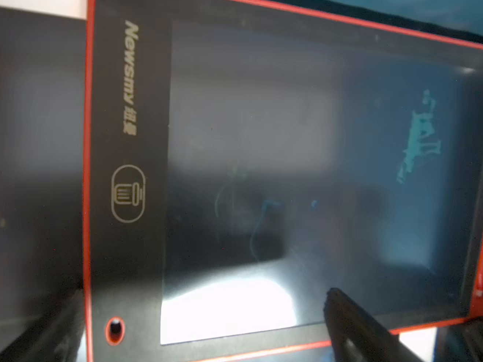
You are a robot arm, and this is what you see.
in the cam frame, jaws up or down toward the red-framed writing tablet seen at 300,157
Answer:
I'd say up.
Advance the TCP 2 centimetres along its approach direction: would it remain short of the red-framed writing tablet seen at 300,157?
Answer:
Yes
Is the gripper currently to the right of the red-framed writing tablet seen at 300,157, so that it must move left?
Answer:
No
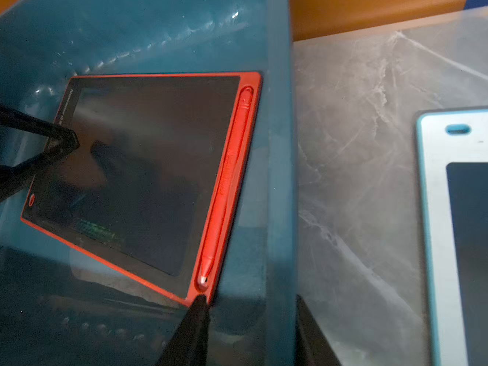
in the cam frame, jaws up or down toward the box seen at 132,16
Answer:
I'd say up.
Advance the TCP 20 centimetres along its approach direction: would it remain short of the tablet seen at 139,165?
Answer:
No
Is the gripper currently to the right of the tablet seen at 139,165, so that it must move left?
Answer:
Yes
